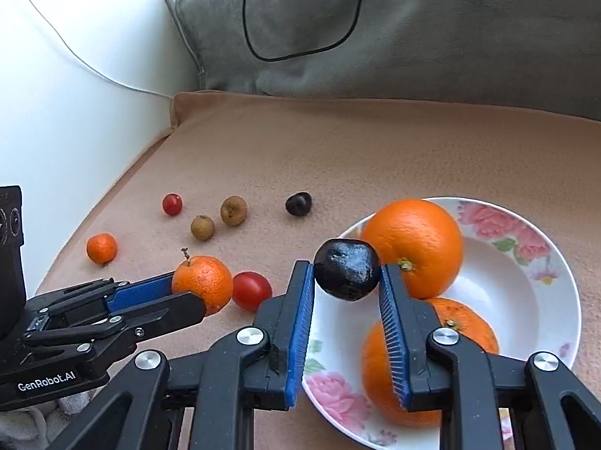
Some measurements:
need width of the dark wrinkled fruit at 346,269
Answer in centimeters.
2.4 cm
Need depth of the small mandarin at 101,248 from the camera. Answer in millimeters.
321 mm
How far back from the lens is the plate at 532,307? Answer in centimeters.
18.1 cm
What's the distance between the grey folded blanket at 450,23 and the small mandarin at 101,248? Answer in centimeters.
44.5 cm
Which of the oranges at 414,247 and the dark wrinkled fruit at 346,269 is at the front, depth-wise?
the dark wrinkled fruit
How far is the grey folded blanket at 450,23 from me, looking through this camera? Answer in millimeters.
271 mm
